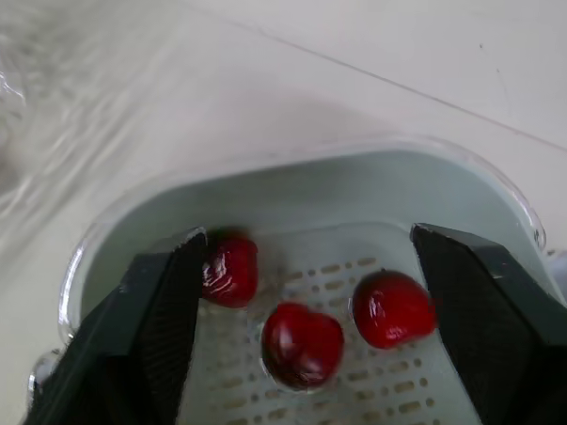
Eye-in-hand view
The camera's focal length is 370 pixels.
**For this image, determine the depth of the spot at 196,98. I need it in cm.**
Approximately 22.2 centimetres.

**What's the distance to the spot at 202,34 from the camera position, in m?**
Approximately 0.244 metres.

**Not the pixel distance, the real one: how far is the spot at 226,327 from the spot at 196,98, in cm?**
Approximately 13.6 centimetres.

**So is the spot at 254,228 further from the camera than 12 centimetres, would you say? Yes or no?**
Yes.

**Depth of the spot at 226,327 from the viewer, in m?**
Approximately 0.163 metres.

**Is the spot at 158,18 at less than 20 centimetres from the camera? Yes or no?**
No.

